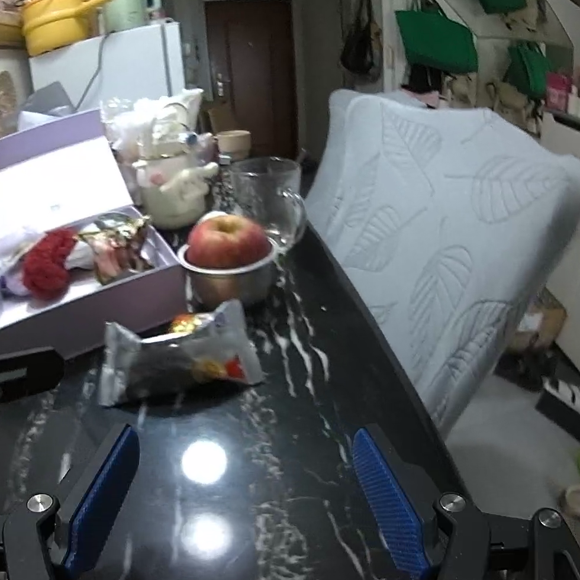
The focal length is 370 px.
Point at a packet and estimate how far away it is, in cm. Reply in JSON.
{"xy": [173, 362], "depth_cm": 25.4}
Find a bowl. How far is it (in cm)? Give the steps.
Position in the image: (248, 284)
Edge pixels: (188, 277), (276, 272)
Size in pixels = √((276 − 188)² + (277 − 272)²) = 88 px
Real size ≈ 8.4 cm
Distance from the camera = focal length × real size ÷ size in pixels = 370 × 8.4 ÷ 88 = 35.3 cm
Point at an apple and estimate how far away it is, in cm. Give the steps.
Position in the image: (225, 241)
Edge pixels: (187, 241), (270, 241)
Size in pixels = 270 − 187 = 83 px
Real size ≈ 7.6 cm
Distance from the camera = focal length × real size ÷ size in pixels = 370 × 7.6 ÷ 83 = 33.9 cm
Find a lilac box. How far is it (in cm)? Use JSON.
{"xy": [68, 151], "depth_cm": 53.0}
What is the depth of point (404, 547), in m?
0.070
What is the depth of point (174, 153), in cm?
46.3
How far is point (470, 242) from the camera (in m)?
0.333
